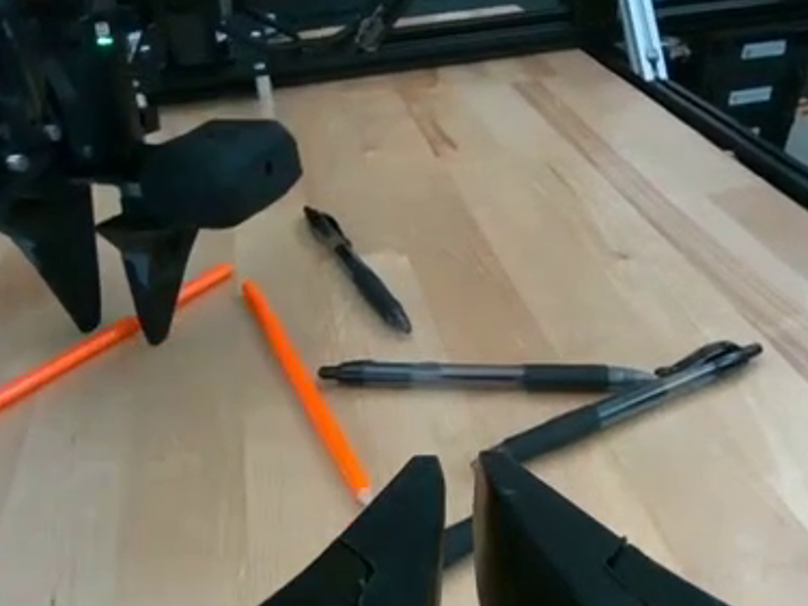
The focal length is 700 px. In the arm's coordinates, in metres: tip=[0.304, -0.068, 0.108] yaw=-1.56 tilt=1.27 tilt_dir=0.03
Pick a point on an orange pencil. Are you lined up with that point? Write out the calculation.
Orange pencil: at (300, 380)
Where the gripper would land if lowered vertically: below the picture
Gap right in the picture ≈ -0.060 m
Gap up in the picture ≈ 0.164 m
Picture right, in the arm's axes = (cos(yaw), sin(yaw)) = (cos(-1.56), sin(-1.56)) = (0.011, -1.000)
Picture up, in the arm's axes = (-sin(yaw), cos(yaw)) = (1.000, 0.011)
Move = gap right * picture right + gap up * picture up = -0.060 * (0.011, -1.000) + 0.164 * (1.000, 0.011) = (0.163, 0.062) m
New position = tip + move = (0.304, -0.068) + (0.163, 0.062) = (0.467, -0.006) m
Length of the move = sqrt(0.163^2 + 0.062^2) = 0.174 m
Lined up (within 0.02 m)? 0.174 >= 0.02, so no
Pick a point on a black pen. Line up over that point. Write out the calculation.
Black pen: at (326, 227)
Where the gripper would land if lowered vertically: below the picture
Gap right in the picture ≈ -0.059 m
Gap up in the picture ≈ 0.293 m
Picture right, in the arm's axes = (cos(yaw), sin(yaw)) = (cos(-1.56), sin(-1.56)) = (0.011, -1.000)
Picture up, in the arm's axes = (-sin(yaw), cos(yaw)) = (1.000, 0.011)
Move = gap right * picture right + gap up * picture up = -0.059 * (0.011, -1.000) + 0.293 * (1.000, 0.011) = (0.292, 0.062) m
New position = tip + move = (0.304, -0.068) + (0.292, 0.062) = (0.596, -0.006) m
Length of the move = sqrt(0.292^2 + 0.062^2) = 0.299 m
Already lined up (within 0.02 m)? 0.299 >= 0.02, so no
